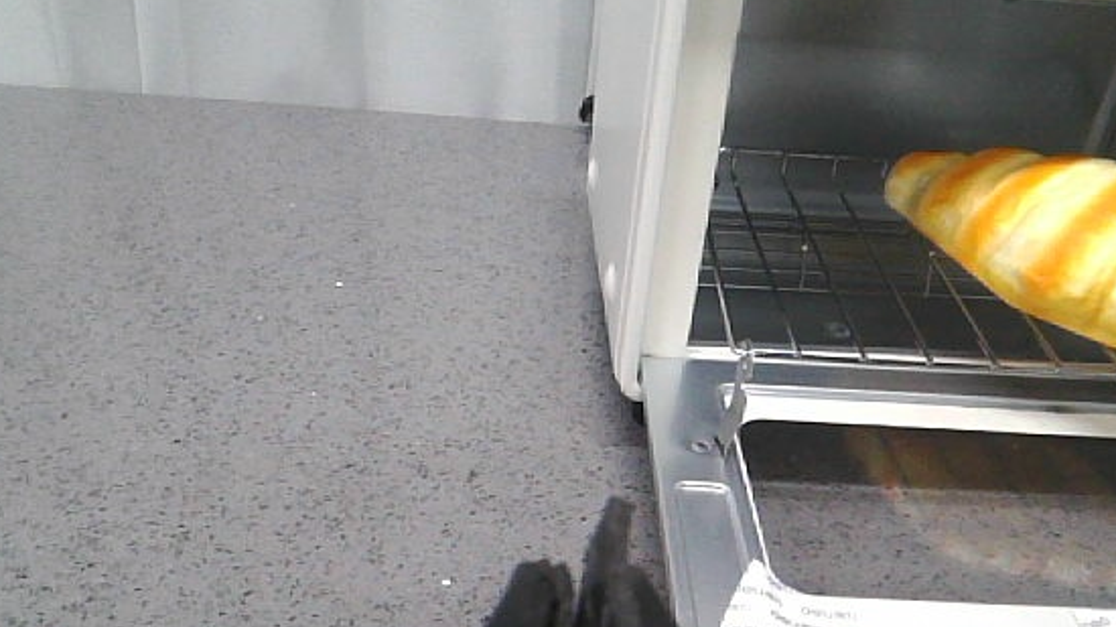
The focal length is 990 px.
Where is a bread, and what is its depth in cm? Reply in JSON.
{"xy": [1100, 246], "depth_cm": 34.4}
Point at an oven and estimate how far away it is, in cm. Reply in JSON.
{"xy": [950, 514], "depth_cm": 38.7}
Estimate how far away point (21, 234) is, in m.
0.519
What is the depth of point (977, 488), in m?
0.404
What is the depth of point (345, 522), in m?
0.356
